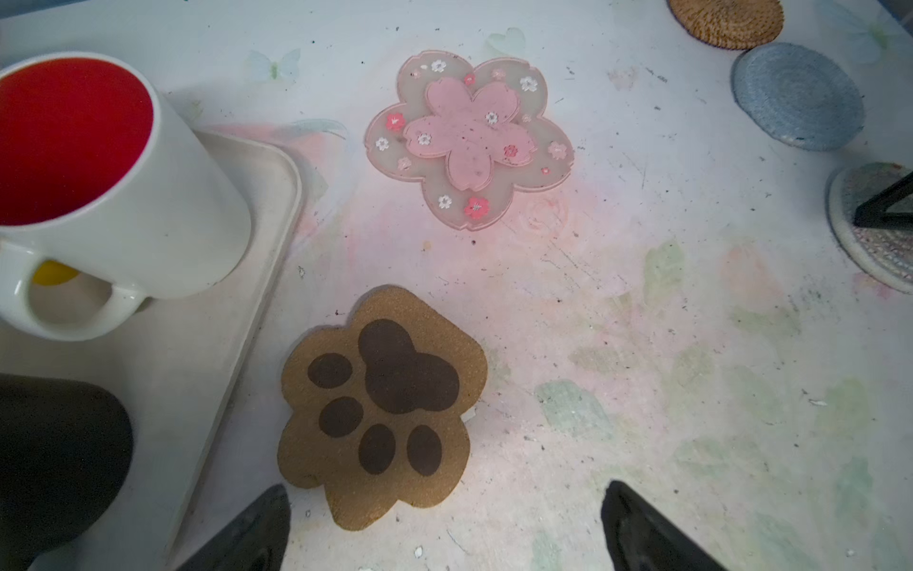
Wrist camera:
Judging by the image, how wide do you think the paw-print coaster is (inches)?
Answer: 4.7 in
how far apart the cream tray at (x=198, y=355) and the paw-print coaster at (x=383, y=410)
Answer in inches.
Answer: 4.5 in
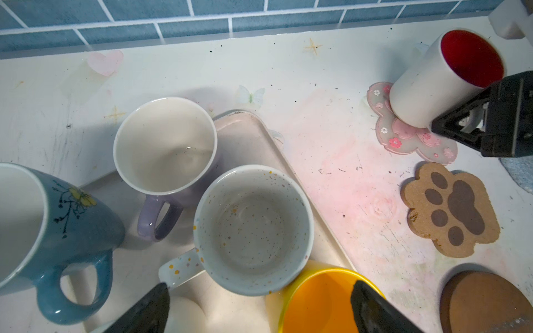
Judging by the image, how wide do you think the speckled mug is (inches)?
Answer: 3.4 in
how far apart the speckled mug at (x=253, y=227) and the tray at (x=245, y=135)
Answer in inches.
Answer: 4.7 in
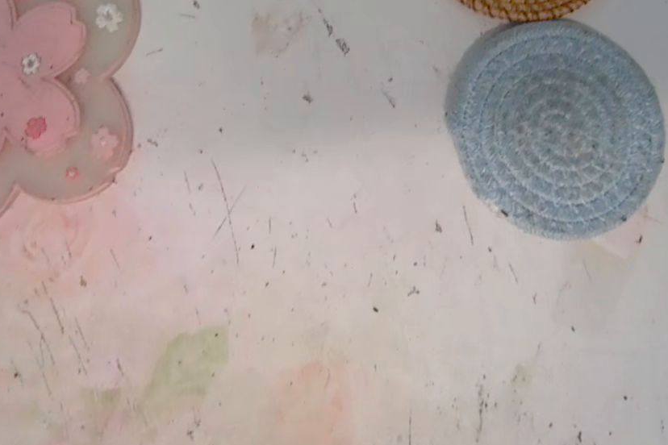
Judging by the image, how wide do you think the blue coaster is (inches)?
Answer: 4.4 in
